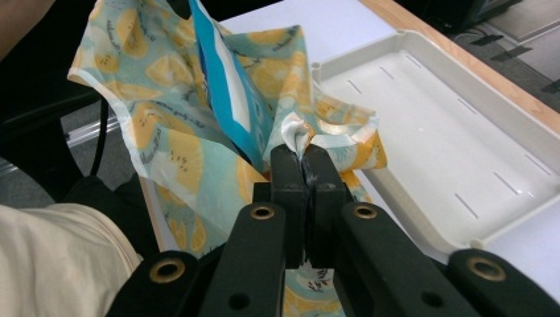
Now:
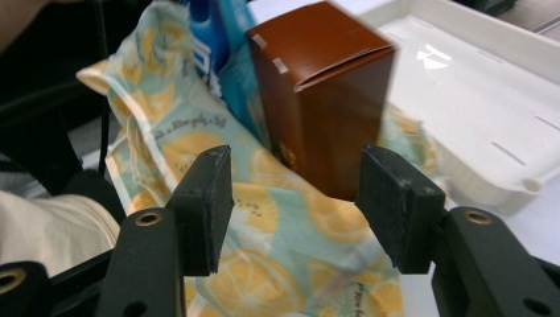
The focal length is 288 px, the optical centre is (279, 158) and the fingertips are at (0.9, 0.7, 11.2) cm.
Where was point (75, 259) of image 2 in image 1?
[96, 276]
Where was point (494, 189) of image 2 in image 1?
[447, 244]
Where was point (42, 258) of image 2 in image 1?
[69, 277]
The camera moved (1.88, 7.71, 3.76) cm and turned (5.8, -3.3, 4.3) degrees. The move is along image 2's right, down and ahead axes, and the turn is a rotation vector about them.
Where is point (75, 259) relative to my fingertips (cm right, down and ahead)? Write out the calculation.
Same point in image 1: (96, 276)
Lens distortion: small
Without the rotation = (96, 276) rotated by (-5.8, 3.3, -4.3) degrees = (121, 320)
Disparity in y = 320 - 259 = 61 px
Pixels from centre = 320 - 158 = 162 px
Depth = (focal length · move down - pixels from centre · move ahead) / disparity = (288 · 7.71 - 162 · 3.76) / 61 = (2220.48 - 609.12) / 61 = 1611.36 / 61 = 26.4 cm
Right of the camera ≈ -18.9 cm
Down from the camera ≈ 9.4 cm
Offset = (right, down, depth) - fingertips = (-18.9, 9.4, 26.4) - (0.9, 0.7, 11.2) = (-19.8, 8.7, 15.2) cm
Would the fingertips close on that exact spot? no
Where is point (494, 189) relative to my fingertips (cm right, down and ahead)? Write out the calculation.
Same point in image 1: (447, 244)
Lens distortion: small
Without the rotation = (447, 244) rotated by (-5.8, 3.3, -4.3) degrees = (484, 266)
Disparity in y = 266 - 189 = 77 px
Pixels from centre = 266 - 158 = 108 px
Depth = (focal length · move down - pixels from centre · move ahead) / disparity = (288 · 7.71 - 108 · 3.76) / 77 = (2220.48 - 406.08) / 77 = 1814.4 / 77 = 23.6 cm
Right of the camera ≈ 17.9 cm
Down from the camera ≈ 2.6 cm
Offset = (right, down, depth) - fingertips = (17.9, 2.6, 23.6) - (0.9, 0.7, 11.2) = (17.0, 1.9, 12.4) cm
Would the fingertips close on that exact spot? no
